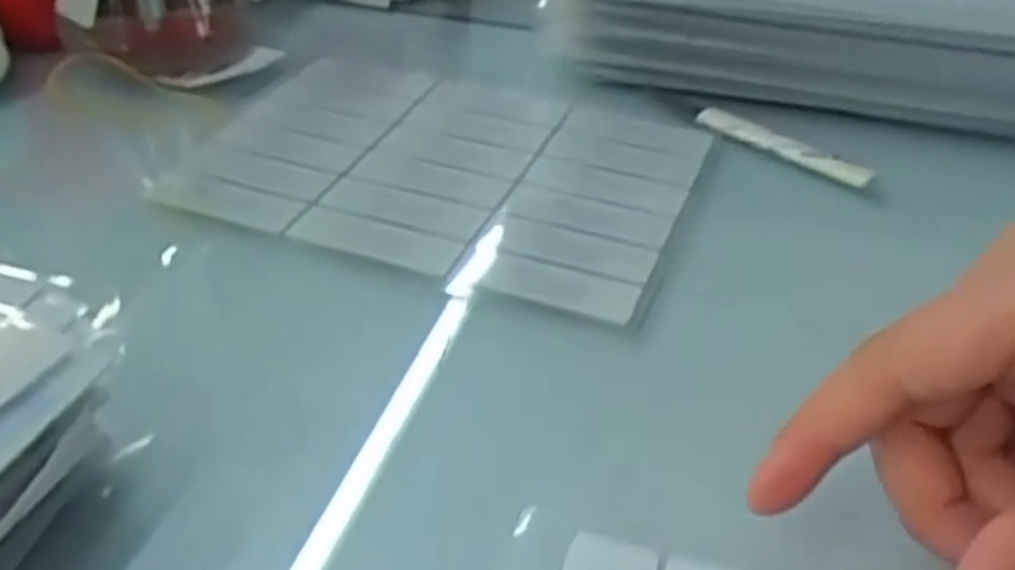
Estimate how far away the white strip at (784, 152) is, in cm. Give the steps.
Edge pixels: (699, 113), (870, 182)
Actual size: about 7.3 cm
Size in pixels = sqrt((870 - 699)^2 + (182 - 113)^2) = 184 px
Focal length: about 960 px
Distance from the camera = focal length * actual size / size in pixels = 960 * 7.3 / 184 = 38.1 cm
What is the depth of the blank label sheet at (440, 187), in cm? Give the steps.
Edge pixels: (183, 159), (652, 281)
Actual size: about 18.8 cm
Size in pixels = sqrt((652 - 183)^2 + (281 - 159)^2) = 485 px
Distance from the camera = focal length * actual size / size in pixels = 960 * 18.8 / 485 = 37.2 cm
